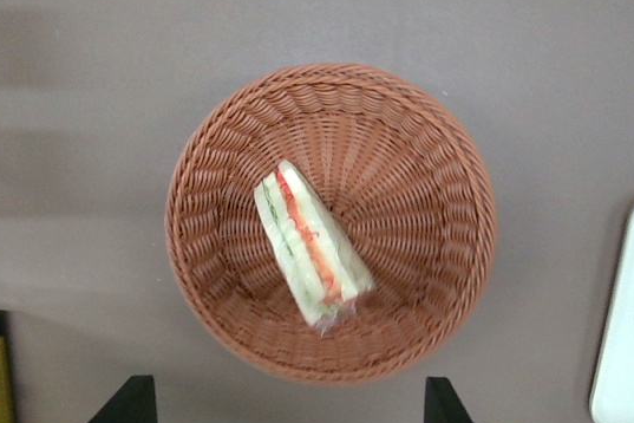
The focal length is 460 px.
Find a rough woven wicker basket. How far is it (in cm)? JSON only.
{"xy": [419, 158], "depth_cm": 43.0}
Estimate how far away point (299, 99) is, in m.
0.397
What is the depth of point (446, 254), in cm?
44.0
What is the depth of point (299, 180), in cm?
39.7
